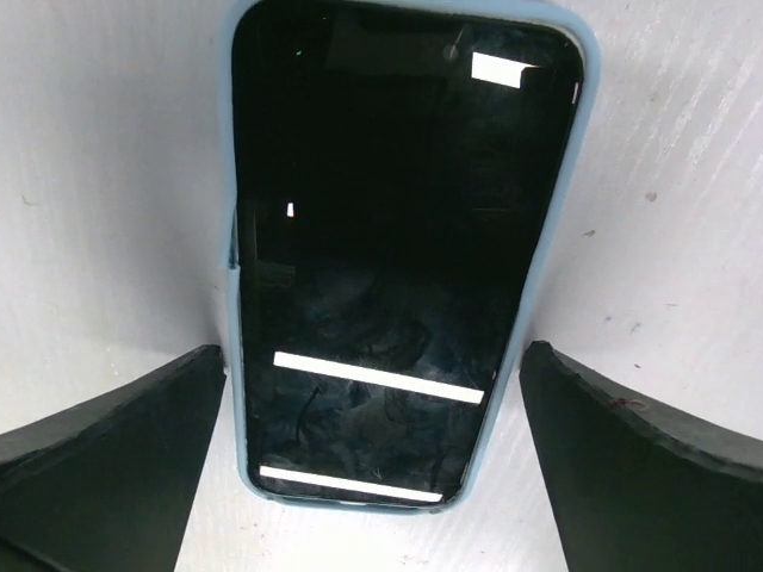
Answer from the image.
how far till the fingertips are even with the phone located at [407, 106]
0.6in
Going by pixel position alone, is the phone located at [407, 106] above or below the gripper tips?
above
